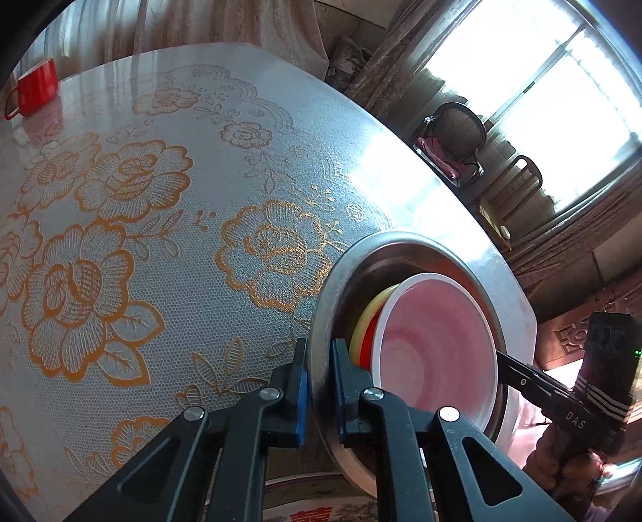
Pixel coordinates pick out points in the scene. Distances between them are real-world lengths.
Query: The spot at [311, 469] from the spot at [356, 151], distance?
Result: Around 33.6 centimeters.
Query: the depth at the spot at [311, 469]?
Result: Around 12.2 centimeters.
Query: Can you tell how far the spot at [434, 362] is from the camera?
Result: Around 16.3 centimeters.
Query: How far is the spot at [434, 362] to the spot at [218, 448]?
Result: Around 15.6 centimeters.
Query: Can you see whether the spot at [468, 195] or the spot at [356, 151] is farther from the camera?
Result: The spot at [468, 195].
